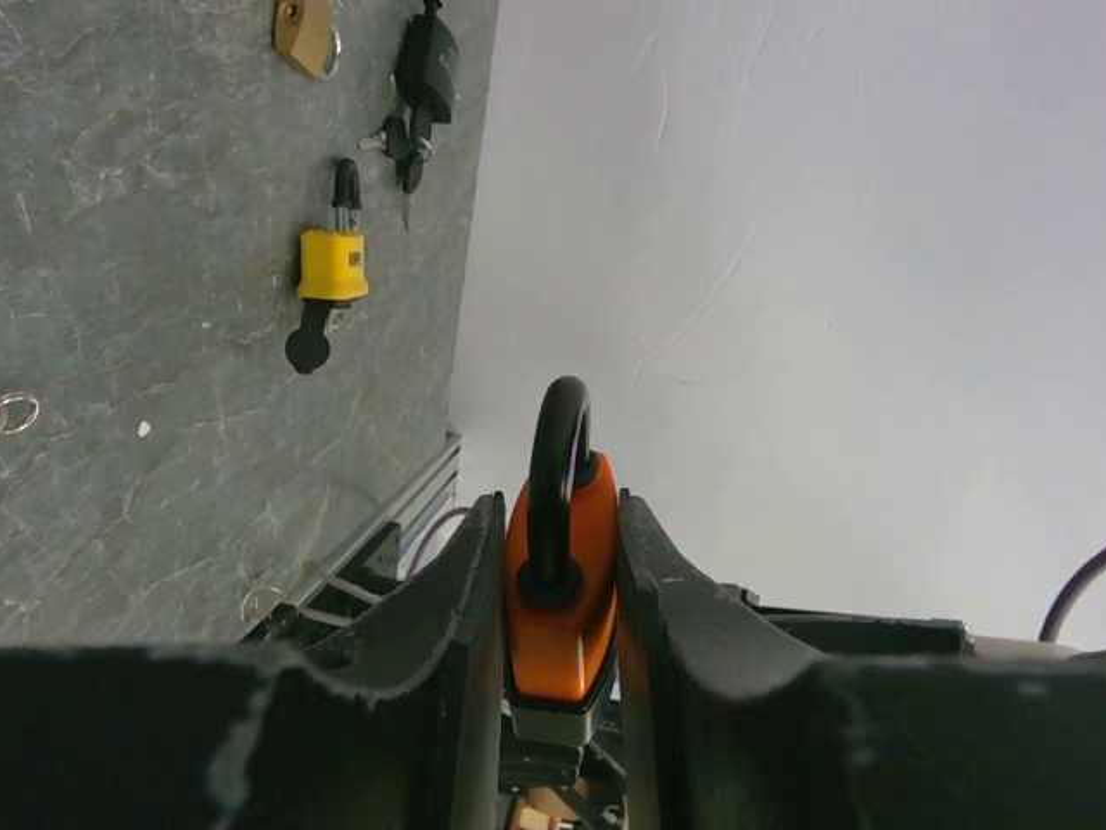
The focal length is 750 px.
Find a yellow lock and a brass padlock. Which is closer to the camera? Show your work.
Yellow lock: at (334, 284), depth ≈ 39.7 cm
Brass padlock: at (305, 33), depth ≈ 34.4 cm
Depths: 34.4 < 39.7
Closer: brass padlock
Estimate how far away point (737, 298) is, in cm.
76.2
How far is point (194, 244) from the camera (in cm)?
31.4
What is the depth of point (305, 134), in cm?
38.4
